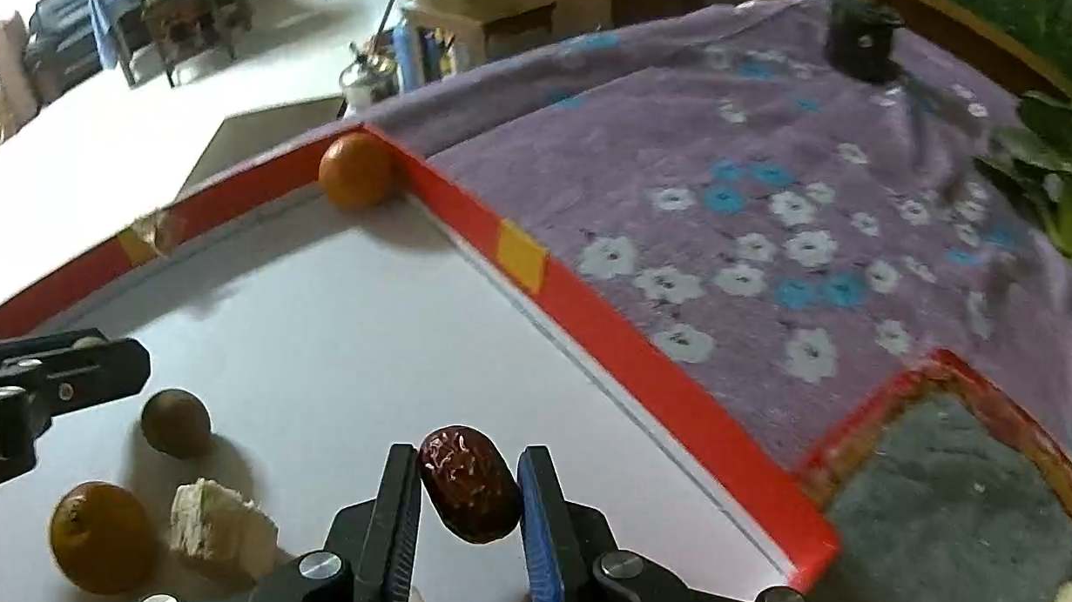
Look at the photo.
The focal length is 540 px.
A grasp on the red date requires a jaw opening of about 1.8cm.
A straight line from the orange @ <359, 170> to the red date @ <470, 484> would be 16.2cm long.
The red date sits 10.8cm from the camera.
